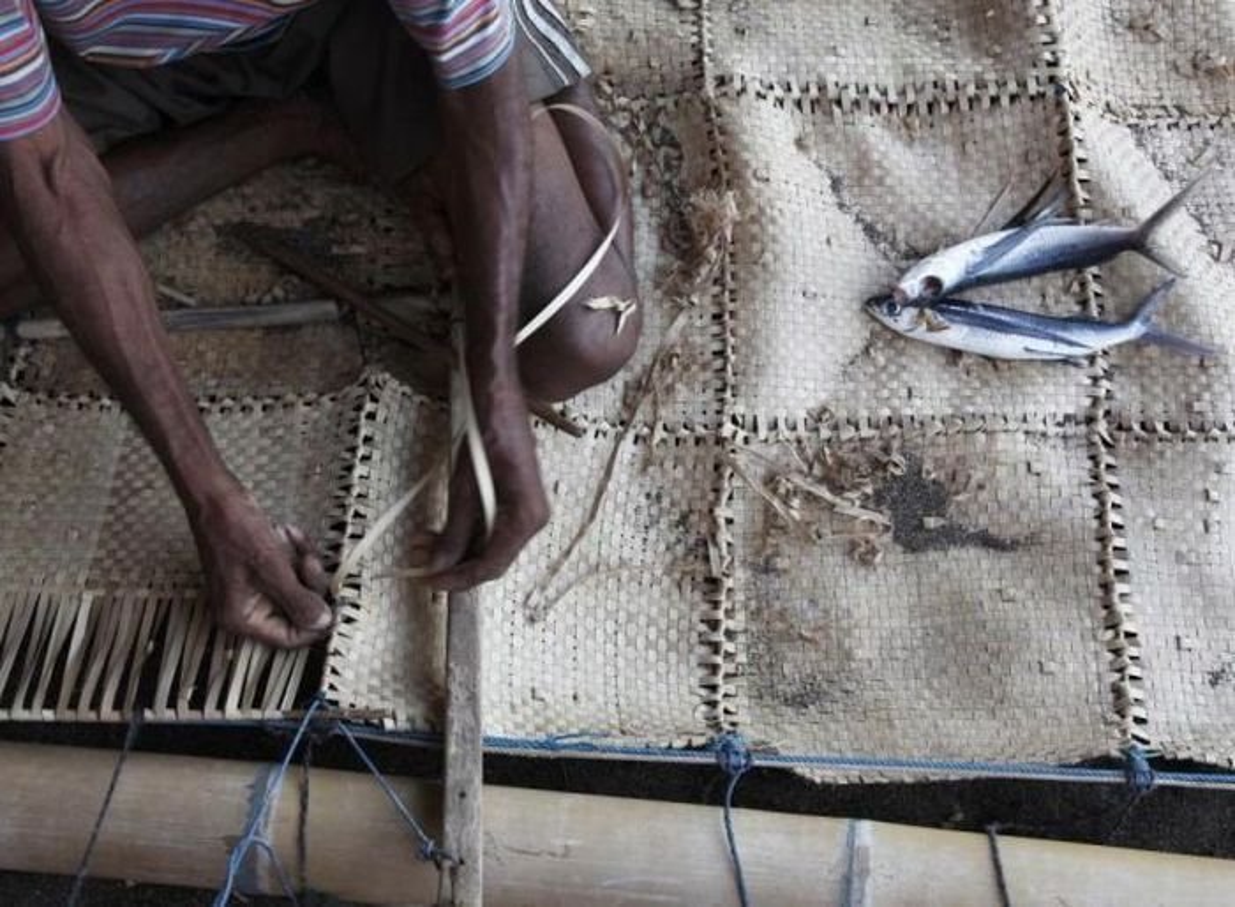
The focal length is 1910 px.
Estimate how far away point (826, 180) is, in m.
1.808
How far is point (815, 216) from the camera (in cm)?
178.5
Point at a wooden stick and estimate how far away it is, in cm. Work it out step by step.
Location: (369, 307)
Edges: (235, 226), (581, 434)
Apparent span = √((581 − 235)² + (434 − 226)²) = 404 px
Real span ≈ 37.0 cm
Distance = focal length × real span / apparent span = 1910 × 37.0 / 404 = 174.9 cm
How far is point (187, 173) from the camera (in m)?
1.738
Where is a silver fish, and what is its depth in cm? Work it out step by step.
Location: (1024, 329)
Edges: (868, 311), (1214, 350)
Apparent span = √((1214 − 868)² + (350 − 311)²) = 348 px
Real span ≈ 31.0 cm
Distance = focal length × real span / apparent span = 1910 × 31.0 / 348 = 170.1 cm
